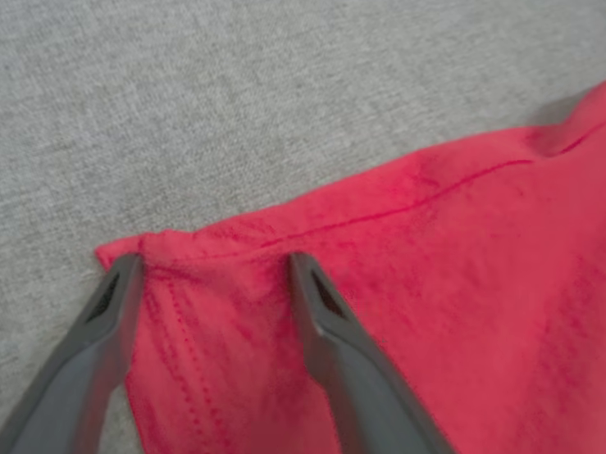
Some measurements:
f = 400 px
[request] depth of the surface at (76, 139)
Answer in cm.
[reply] 9.6 cm
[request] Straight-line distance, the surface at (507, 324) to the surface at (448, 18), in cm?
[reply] 12.1 cm
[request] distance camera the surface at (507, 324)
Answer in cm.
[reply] 12.6 cm
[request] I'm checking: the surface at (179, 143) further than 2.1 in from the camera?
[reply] Yes
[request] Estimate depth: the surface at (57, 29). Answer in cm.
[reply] 10.1 cm
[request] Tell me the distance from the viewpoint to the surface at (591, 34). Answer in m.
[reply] 0.215 m
